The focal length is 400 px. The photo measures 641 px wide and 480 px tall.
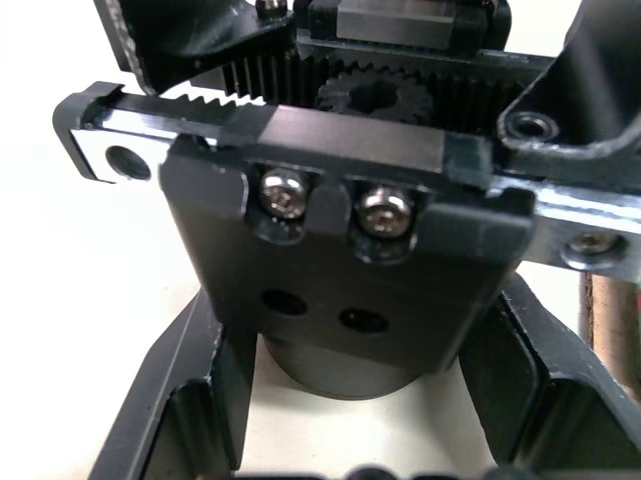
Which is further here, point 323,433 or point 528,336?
point 323,433

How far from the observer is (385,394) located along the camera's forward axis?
87 millimetres

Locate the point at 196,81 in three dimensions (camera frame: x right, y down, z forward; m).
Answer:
(-0.022, -0.028, 0.069)

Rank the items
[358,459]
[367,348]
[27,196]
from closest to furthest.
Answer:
[367,348], [358,459], [27,196]

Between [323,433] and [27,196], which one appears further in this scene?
[27,196]

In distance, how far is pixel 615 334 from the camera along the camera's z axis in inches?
3.67

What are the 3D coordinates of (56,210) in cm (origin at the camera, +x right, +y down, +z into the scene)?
(-8.2, -0.9, 12.2)

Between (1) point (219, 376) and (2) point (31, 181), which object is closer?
(1) point (219, 376)

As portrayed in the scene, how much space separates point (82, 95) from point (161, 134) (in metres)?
0.015

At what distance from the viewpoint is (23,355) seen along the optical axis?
0.092 meters

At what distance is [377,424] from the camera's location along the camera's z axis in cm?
8.4

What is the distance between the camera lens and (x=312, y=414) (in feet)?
0.279

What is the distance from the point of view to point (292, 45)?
6.4cm

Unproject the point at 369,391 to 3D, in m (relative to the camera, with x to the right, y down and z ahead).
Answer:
(0.010, 0.031, 0.080)

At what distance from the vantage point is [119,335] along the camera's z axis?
95 mm

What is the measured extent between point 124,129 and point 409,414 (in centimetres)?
7.8

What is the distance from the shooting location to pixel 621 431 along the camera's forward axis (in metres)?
0.052

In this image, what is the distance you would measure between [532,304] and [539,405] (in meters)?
0.017

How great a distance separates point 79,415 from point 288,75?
3.22 inches

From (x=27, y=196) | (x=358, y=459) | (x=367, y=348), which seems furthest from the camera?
(x=27, y=196)

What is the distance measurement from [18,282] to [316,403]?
0.086 metres

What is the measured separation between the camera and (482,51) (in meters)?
0.062
